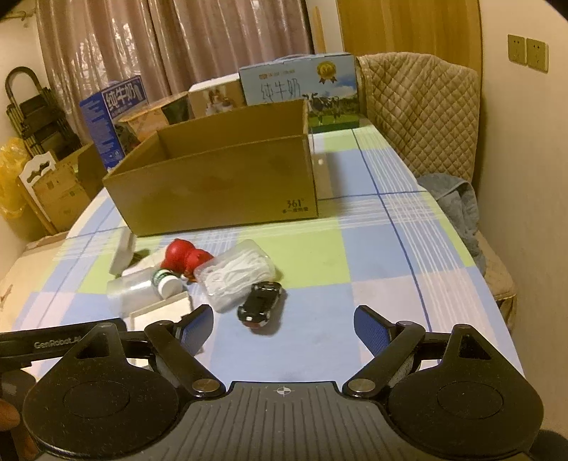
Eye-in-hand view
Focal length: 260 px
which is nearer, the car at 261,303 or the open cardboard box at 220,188 The car is the nearer one.
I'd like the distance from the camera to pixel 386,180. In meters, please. The camera is 0.427 meters from pixel 386,180.
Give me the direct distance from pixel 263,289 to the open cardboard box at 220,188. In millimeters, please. It comes to 157 millimeters.
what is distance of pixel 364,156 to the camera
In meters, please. Around 0.499 meters.
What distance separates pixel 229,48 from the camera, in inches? Close to 46.3 inches.
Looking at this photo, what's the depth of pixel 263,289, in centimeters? About 28.4 centimeters from the camera.
